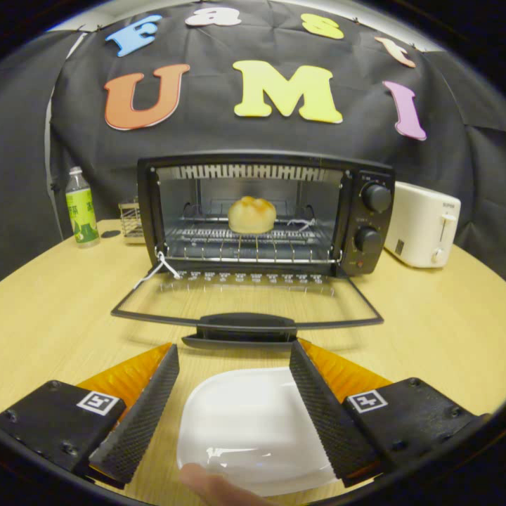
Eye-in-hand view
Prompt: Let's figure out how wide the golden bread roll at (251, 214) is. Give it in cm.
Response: 6.2 centimeters

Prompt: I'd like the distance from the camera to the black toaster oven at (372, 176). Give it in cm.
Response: 22.7 centimeters

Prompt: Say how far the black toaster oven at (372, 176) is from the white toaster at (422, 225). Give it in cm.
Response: 17.9 centimeters

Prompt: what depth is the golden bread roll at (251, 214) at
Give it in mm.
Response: 280 millimeters

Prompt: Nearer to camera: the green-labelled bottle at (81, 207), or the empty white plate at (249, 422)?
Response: The empty white plate

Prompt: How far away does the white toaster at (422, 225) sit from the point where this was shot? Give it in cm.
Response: 29.7 centimeters

